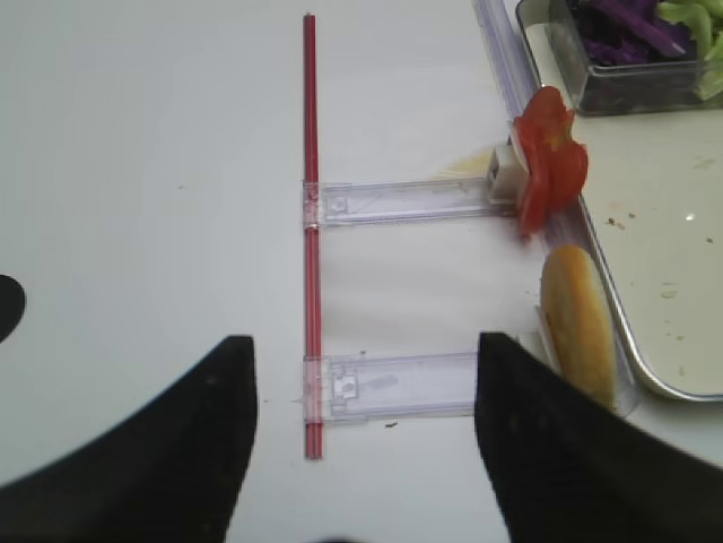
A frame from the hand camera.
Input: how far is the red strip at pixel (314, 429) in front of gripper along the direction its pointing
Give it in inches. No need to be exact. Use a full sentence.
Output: Along where the gripper points, the separation between its tips and the red strip at pixel (314, 429) is 6in.
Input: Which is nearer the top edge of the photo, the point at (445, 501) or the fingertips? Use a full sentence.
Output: The fingertips are closer to the top edge than the point at (445, 501).
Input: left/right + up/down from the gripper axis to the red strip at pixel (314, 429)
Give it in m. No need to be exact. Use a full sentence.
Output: In the gripper frame, pointing the fingers straight at the red strip at pixel (314, 429) calls for a shift of 0.03m left and 0.14m down.
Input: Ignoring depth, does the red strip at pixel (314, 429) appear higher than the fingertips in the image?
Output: No.
